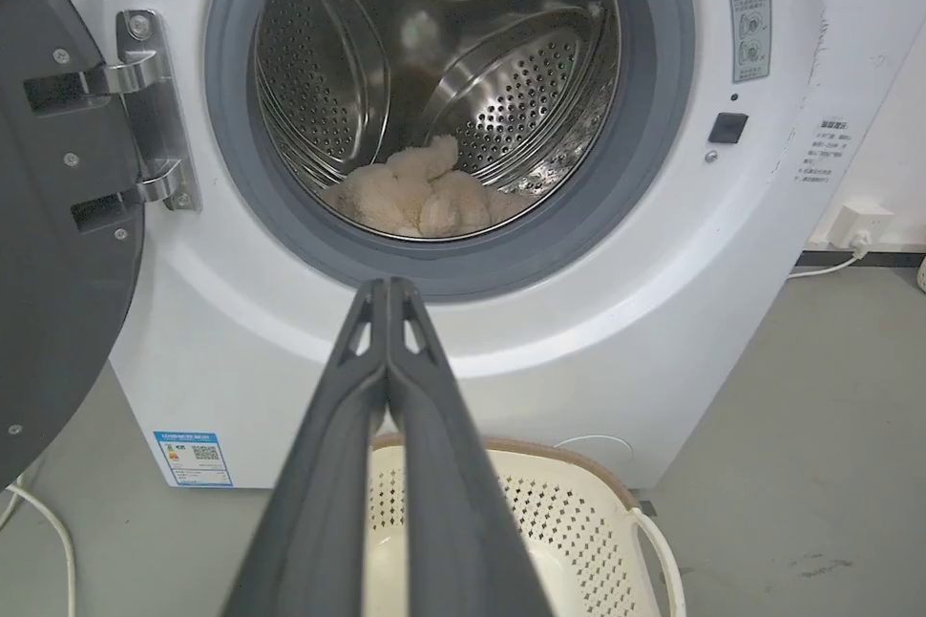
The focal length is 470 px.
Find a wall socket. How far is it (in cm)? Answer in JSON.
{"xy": [862, 217], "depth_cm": 94.3}
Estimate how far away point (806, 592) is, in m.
0.50
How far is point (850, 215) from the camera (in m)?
0.96
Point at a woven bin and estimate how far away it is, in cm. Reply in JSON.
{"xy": [578, 516], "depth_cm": 49.1}
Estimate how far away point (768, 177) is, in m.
0.34
